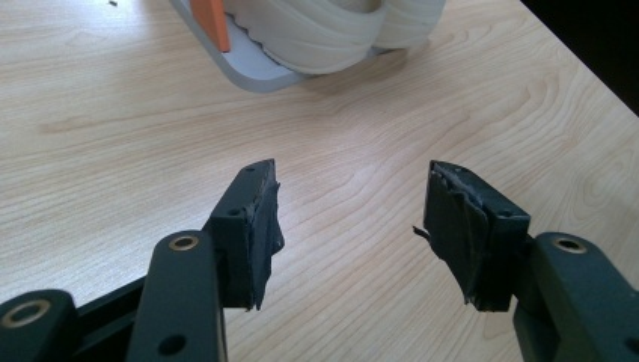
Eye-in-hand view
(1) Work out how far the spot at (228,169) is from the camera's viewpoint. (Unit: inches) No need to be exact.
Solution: 8 inches.
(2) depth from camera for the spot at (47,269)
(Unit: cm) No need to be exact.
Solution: 14 centimetres.
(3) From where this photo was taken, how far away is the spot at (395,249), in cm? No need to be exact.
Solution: 21 centimetres.
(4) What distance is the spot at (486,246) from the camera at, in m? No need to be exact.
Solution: 0.07 metres.
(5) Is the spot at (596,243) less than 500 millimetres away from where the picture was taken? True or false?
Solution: True.
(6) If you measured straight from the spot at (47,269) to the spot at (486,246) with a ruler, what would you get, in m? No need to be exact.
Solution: 0.17 metres.
